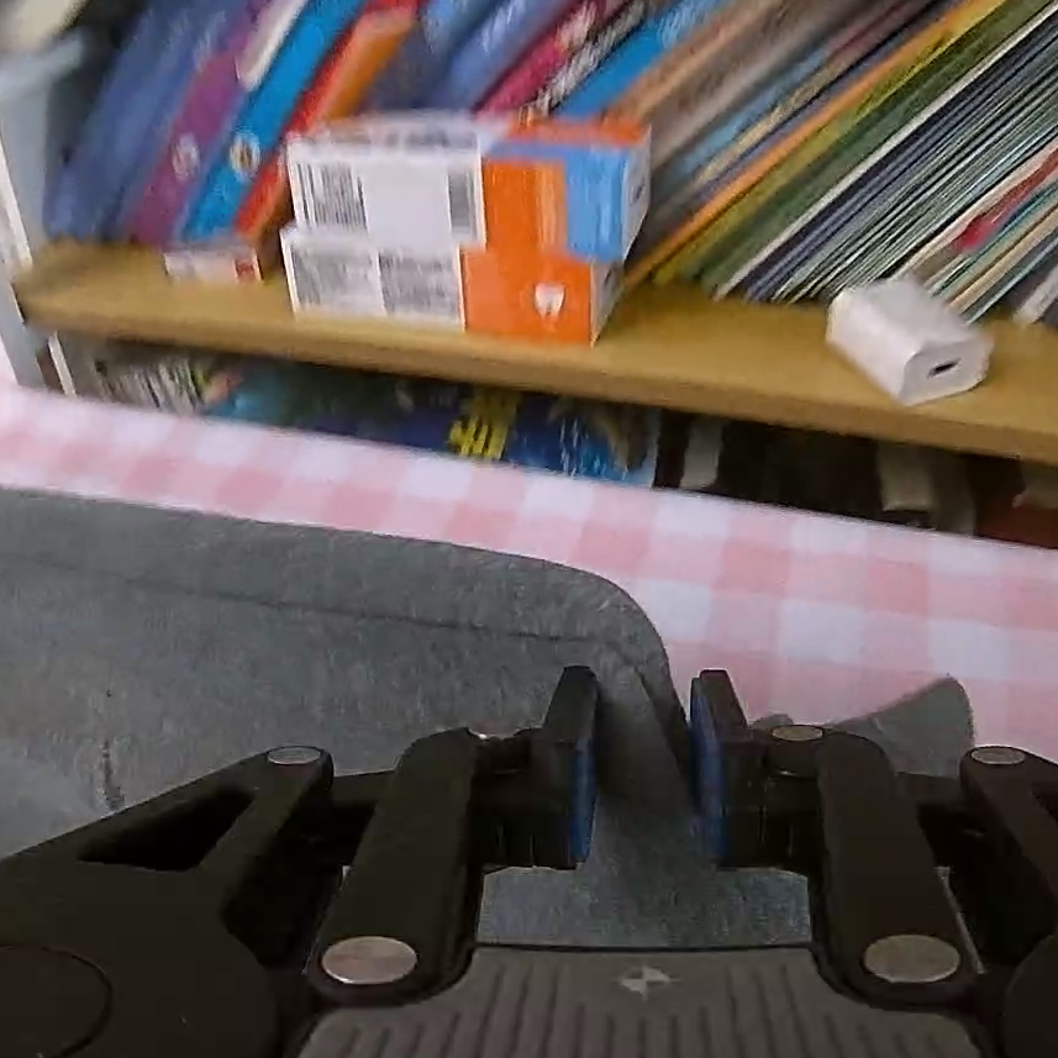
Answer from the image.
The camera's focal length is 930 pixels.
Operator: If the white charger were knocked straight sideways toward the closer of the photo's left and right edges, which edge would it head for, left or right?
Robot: Right.
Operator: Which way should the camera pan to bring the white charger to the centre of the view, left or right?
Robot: Right.
